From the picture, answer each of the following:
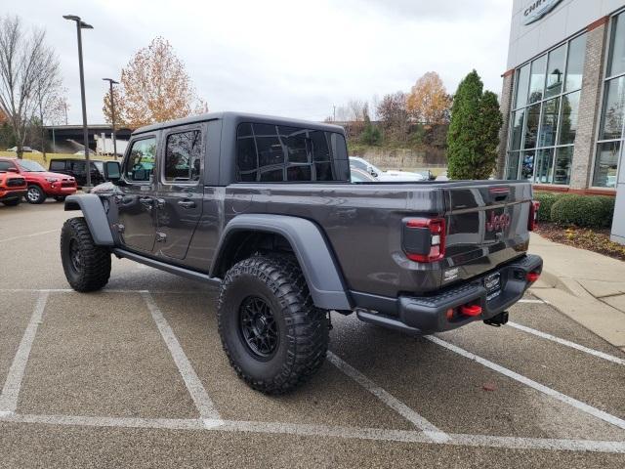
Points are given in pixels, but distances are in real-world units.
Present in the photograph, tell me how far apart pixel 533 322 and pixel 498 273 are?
1.91 m

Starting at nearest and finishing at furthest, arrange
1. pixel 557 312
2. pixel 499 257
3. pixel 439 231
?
pixel 439 231 < pixel 499 257 < pixel 557 312

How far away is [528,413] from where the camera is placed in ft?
9.11

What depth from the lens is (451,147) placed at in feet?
56.4

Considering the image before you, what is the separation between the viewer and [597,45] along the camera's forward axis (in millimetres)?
11211

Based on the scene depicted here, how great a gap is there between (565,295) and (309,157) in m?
3.66

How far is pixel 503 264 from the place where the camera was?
10.0ft

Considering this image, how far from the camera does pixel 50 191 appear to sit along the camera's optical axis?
53.3ft

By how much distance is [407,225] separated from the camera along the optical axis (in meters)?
2.27

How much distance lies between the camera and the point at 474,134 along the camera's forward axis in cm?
1638

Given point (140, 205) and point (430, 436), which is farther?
point (140, 205)

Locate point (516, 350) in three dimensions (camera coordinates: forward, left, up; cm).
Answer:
(378, -178, -101)

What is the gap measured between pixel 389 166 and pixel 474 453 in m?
52.1

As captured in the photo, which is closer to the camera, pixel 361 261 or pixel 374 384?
pixel 361 261

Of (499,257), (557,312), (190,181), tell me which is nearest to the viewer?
(499,257)

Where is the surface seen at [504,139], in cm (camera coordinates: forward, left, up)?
(1681, -745, 369)

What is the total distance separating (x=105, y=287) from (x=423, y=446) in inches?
177

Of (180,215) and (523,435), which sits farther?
(180,215)

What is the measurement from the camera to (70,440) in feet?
7.95

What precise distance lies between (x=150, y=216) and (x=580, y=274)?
5.61m

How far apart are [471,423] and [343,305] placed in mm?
1093

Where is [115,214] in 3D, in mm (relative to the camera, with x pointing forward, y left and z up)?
(4652, 2113, 215)

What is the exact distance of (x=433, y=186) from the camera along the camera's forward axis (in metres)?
2.30
